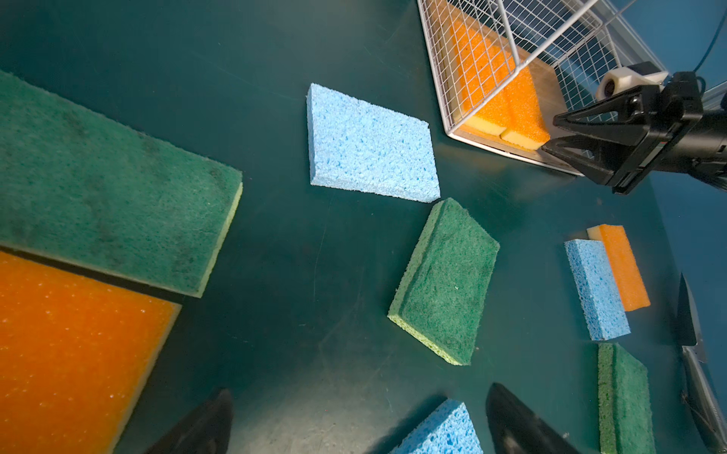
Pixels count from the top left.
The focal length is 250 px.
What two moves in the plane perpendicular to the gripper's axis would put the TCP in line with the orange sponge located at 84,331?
left: 11.5 cm and up: 0.9 cm
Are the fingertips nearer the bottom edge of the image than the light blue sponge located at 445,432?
no
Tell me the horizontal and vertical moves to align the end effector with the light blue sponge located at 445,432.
right: 5.8 cm and down: 9.9 cm
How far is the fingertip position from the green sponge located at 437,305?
11.0 cm
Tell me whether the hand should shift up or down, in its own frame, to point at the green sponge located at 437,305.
down
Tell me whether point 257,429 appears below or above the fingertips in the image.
below
